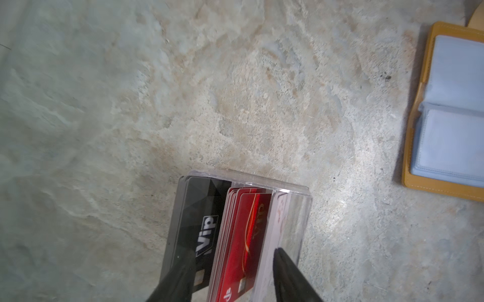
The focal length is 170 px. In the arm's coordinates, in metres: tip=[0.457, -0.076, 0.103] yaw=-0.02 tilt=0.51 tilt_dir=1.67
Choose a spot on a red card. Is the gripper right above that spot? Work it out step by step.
Red card: at (243, 235)
Where the gripper would land: (234, 237)
Gap right in the picture ≈ 0.007 m
Gap up in the picture ≈ -0.003 m
Picture right, in the arm's axes = (cos(yaw), sin(yaw)) = (cos(-0.02), sin(-0.02)) = (1.000, -0.020)
Picture up, in the arm's axes = (-sin(yaw), cos(yaw)) = (0.020, 1.000)
Move = gap right * picture right + gap up * picture up = 0.007 * (1.000, -0.020) + (-0.003) * (0.020, 1.000) = (0.007, -0.003) m
Goal = tip + move = (0.457, -0.076) + (0.007, -0.003) = (0.464, -0.079) m
Length of the move = sqrt(0.007^2 + (-0.003)^2) = 0.008 m
Lined up (within 0.02 m)? 0.008 < 0.02, so yes
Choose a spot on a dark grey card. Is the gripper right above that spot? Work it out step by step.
Dark grey card: at (199, 222)
Where the gripper would land: (234, 237)
Gap right in the picture ≈ -0.026 m
Gap up in the picture ≈ 0.008 m
Picture right, in the arm's axes = (cos(yaw), sin(yaw)) = (cos(-0.02), sin(-0.02)) = (1.000, -0.020)
Picture up, in the arm's axes = (-sin(yaw), cos(yaw)) = (0.020, 1.000)
Move = gap right * picture right + gap up * picture up = -0.026 * (1.000, -0.020) + 0.008 * (0.020, 1.000) = (-0.026, 0.009) m
Goal = tip + move = (0.457, -0.076) + (-0.026, 0.009) = (0.431, -0.067) m
Length of the move = sqrt((-0.026)^2 + 0.009^2) = 0.028 m
Lined up (within 0.02 m)? 0.028 >= 0.02, so no
